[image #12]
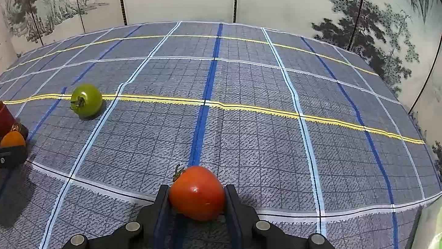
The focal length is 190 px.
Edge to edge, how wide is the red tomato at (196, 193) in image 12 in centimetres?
3.4 cm
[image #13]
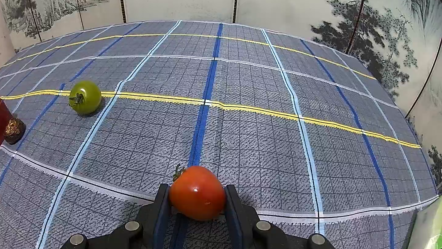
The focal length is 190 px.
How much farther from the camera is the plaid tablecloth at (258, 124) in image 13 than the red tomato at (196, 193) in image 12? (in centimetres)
7.3 cm
